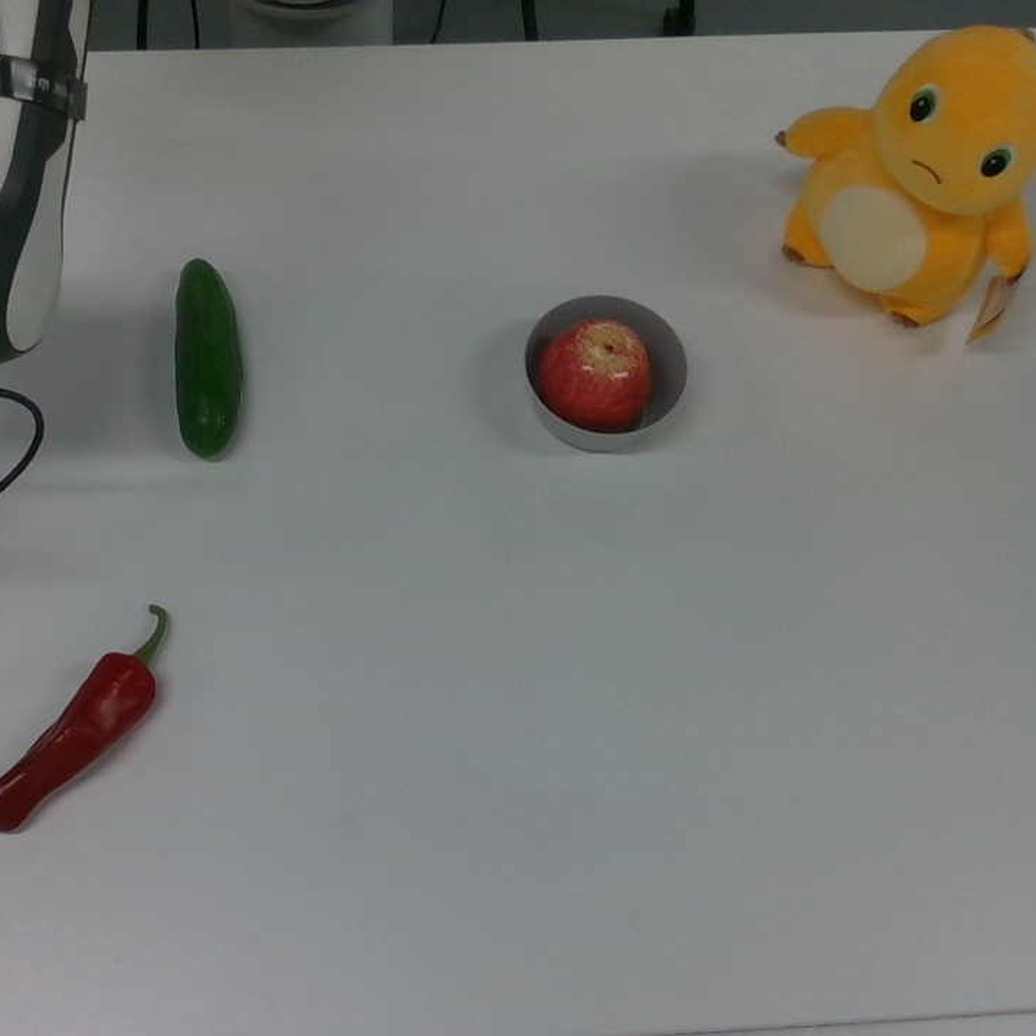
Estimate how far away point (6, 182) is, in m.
0.700
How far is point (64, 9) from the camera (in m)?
0.689
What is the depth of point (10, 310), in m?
0.711
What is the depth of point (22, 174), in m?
0.700
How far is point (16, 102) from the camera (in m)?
0.692
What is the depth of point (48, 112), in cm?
69.9
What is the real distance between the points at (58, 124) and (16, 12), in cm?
6.0
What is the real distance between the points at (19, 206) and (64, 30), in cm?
9.7
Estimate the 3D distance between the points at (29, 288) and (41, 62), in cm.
12.0
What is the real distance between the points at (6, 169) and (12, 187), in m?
0.010
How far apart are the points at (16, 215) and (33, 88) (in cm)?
6.8
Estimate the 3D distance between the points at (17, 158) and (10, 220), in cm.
3.4
